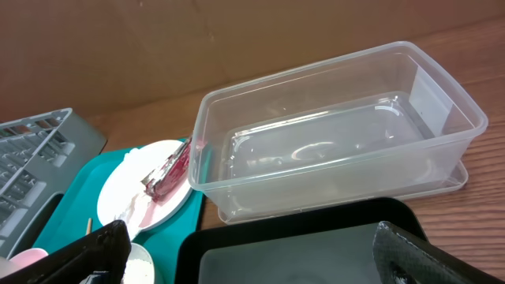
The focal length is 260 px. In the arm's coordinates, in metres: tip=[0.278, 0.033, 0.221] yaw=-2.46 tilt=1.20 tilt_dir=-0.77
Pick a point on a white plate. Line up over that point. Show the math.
White plate: pixel (143, 160)
Spot straight below the gripper: below the image
Error right in the image: about -0.282 m
Error up in the image: about 0.268 m
Image right, in the arm's axes = (cos(yaw), sin(yaw)) = (cos(-2.46), sin(-2.46)) = (-0.777, -0.630)
Image up, in the arm's axes = (-sin(yaw), cos(yaw)) = (0.630, -0.777)
Move = error right * image right + error up * image up = -0.282 * (-0.777, -0.630) + 0.268 * (0.630, -0.777) = (0.388, -0.031) m
Target = tip + move = (0.278, 0.033) + (0.388, -0.031) = (0.666, 0.002) m
Length of the move = sqrt(0.388^2 + (-0.031)^2) = 0.389 m
Already lined up (within 0.02 m)? 0.389 >= 0.02, so no
